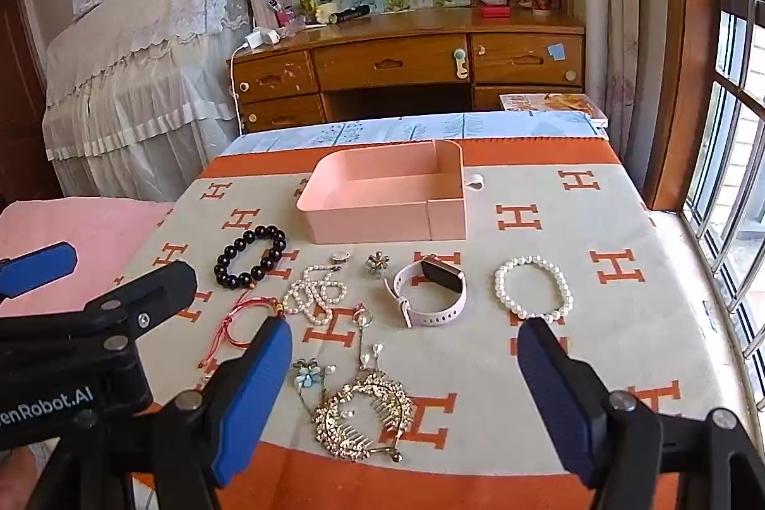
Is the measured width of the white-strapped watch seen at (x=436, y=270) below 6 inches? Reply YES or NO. YES
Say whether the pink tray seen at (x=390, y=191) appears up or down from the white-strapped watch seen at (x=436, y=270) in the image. up
